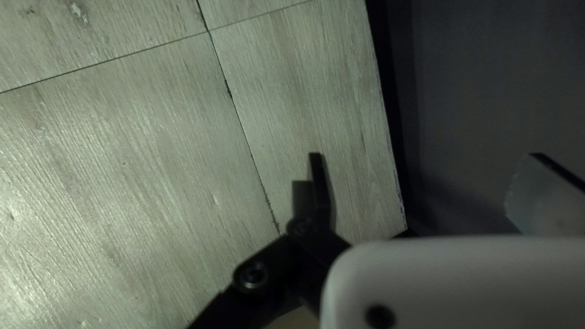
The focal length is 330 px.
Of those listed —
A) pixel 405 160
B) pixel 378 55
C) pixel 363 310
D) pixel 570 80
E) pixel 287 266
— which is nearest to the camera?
pixel 363 310

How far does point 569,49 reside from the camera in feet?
0.82

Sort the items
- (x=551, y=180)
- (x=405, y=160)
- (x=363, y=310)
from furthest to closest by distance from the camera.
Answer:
(x=405, y=160) > (x=551, y=180) > (x=363, y=310)

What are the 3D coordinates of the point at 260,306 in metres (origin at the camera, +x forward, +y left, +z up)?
(0.094, 0.008, -0.041)

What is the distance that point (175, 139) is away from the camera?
1.048ft

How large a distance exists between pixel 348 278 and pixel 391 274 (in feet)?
0.03

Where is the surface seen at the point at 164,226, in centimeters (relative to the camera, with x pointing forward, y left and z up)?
(34.2, 12.8, -6.7)

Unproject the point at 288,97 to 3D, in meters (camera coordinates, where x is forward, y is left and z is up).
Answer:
(0.341, 0.000, 0.067)

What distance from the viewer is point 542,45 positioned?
26.4cm

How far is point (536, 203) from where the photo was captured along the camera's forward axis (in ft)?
0.45

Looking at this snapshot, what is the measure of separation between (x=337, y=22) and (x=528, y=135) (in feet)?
0.68

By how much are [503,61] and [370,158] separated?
0.16 meters

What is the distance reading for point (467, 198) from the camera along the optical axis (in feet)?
1.28

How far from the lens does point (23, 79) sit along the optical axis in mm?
269

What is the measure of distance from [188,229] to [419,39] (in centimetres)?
33.0

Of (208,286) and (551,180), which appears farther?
(208,286)

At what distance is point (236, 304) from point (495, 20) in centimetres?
32.7

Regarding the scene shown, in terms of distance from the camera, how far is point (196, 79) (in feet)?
1.01

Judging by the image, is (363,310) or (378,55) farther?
(378,55)

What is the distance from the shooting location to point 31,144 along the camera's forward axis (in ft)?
0.93

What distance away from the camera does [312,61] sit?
0.34m

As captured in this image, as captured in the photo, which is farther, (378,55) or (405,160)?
(405,160)

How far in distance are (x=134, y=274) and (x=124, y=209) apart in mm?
75
